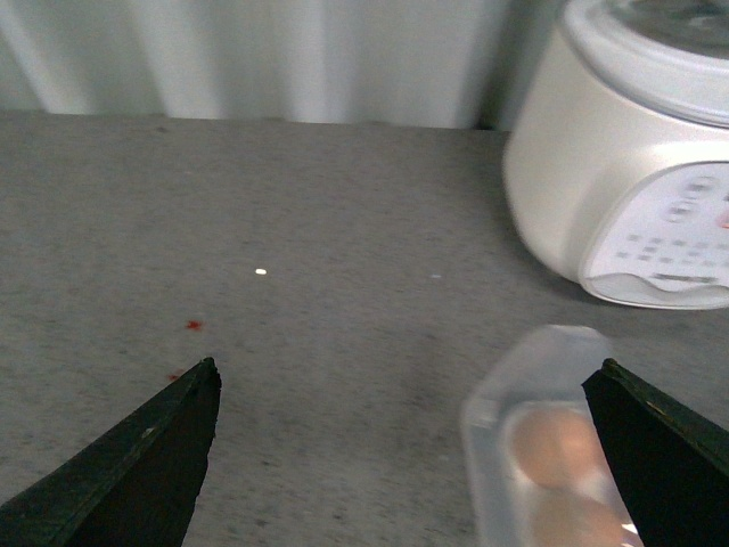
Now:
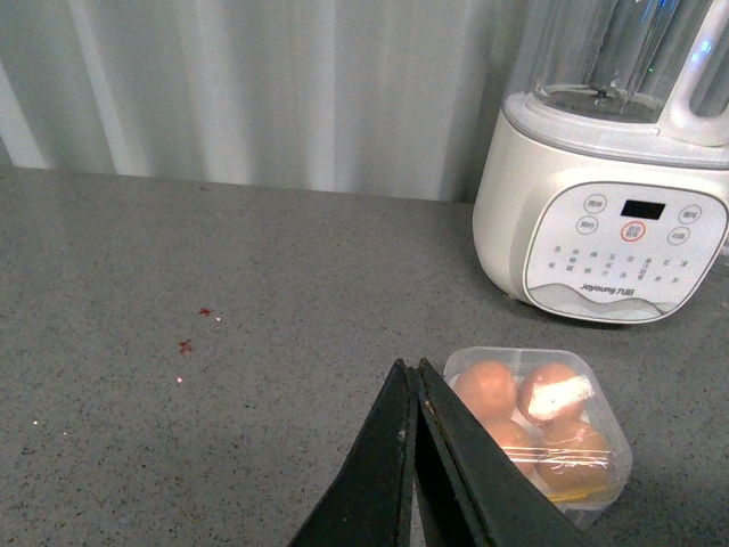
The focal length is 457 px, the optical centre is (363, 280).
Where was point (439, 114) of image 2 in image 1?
[459, 20]
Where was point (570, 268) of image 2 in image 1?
[643, 257]
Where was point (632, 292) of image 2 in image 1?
[714, 280]
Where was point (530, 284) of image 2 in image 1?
[588, 273]
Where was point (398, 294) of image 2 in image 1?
[422, 277]
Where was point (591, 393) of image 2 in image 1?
hidden
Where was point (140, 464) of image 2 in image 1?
out of view
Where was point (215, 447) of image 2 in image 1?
[237, 533]
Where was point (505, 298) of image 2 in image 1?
[547, 273]
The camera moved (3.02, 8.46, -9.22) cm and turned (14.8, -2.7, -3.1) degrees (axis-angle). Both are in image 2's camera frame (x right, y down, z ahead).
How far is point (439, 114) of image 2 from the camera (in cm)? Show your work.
In image 1: (459, 20)
Lens distortion: small
Corrected for the turn = (459, 20) rotated by (-14.8, 2.7, 3.1) degrees = (481, 162)
Shift in y = 162 - 114 = 48 px
Pixels from centre = 162 - 280 = -118 px
Depth = (focal length * move down - pixels from centre * move ahead) / shift = (457 * 8.46 - (-118) * (-9.22)) / 48 = (3866.22 - 1087.96) / 48 = 2778.26 / 48 = 57.9 cm
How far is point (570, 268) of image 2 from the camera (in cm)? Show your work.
In image 1: (643, 257)
Lens distortion: small
Corrected for the turn = (643, 257) rotated by (-14.8, 2.7, 3.1) degrees = (679, 395)
Shift in y = 395 - 268 = 127 px
Pixels from centre = 395 - 280 = 115 px
Depth = (focal length * move down - pixels from centre * move ahead) / shift = (457 * 8.46 - 115 * (-9.22)) / 127 = (3866.22 - (-1060.3)) / 127 = 4926.52 / 127 = 38.8 cm
